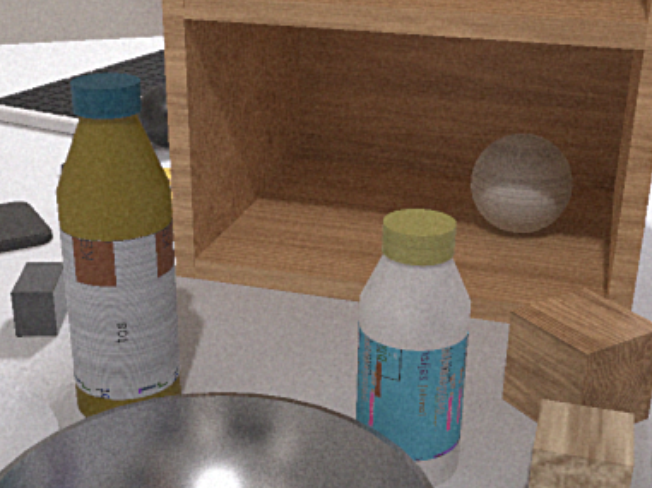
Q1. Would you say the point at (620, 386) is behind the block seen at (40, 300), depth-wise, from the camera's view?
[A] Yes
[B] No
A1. [B]

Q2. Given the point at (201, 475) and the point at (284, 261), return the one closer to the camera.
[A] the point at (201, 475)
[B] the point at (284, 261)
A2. [A]

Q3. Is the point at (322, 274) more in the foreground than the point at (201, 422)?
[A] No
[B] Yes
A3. [A]

